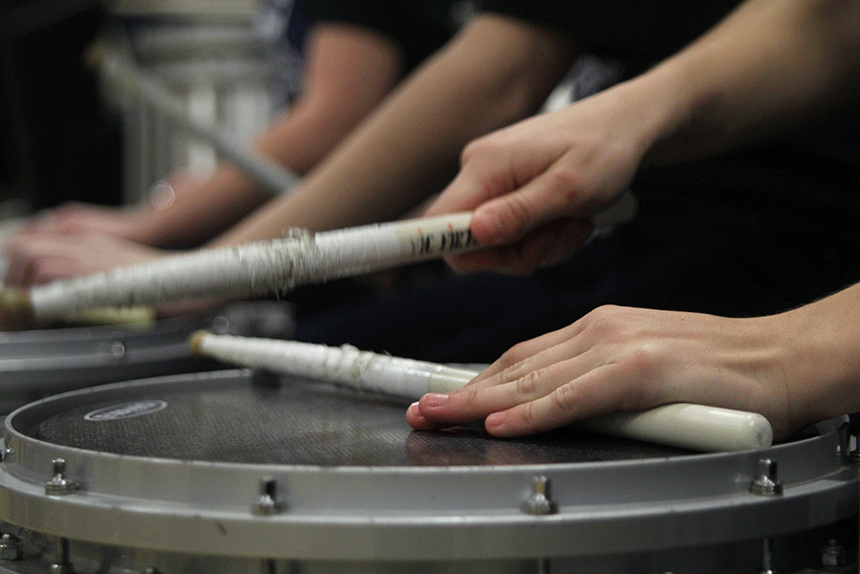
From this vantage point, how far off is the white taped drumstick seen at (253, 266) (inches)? Looks like 30 in.
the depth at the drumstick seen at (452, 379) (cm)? Looks like 73 cm.
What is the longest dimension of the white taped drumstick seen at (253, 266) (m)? 0.38 m, roughly.
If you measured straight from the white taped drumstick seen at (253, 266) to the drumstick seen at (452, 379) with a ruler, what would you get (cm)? Roughly 13 cm in a straight line.
